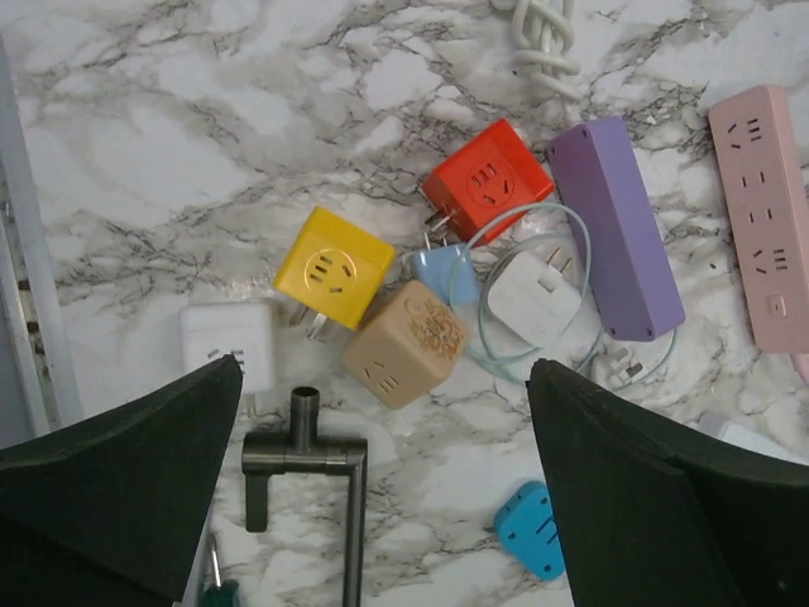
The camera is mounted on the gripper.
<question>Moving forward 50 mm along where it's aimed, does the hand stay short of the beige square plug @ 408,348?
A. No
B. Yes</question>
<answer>B. Yes</answer>
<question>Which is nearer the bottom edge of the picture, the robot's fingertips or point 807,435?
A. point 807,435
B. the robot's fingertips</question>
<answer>A. point 807,435</answer>
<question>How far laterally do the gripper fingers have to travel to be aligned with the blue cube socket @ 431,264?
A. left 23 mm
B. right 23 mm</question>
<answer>B. right 23 mm</answer>
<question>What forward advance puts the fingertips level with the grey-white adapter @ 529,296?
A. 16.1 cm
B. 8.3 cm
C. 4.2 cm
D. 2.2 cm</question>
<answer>A. 16.1 cm</answer>
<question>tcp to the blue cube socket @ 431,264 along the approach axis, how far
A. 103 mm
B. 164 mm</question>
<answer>B. 164 mm</answer>
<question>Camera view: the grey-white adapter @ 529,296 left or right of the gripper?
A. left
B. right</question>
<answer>B. right</answer>
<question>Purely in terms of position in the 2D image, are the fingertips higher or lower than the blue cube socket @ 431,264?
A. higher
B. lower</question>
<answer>B. lower</answer>
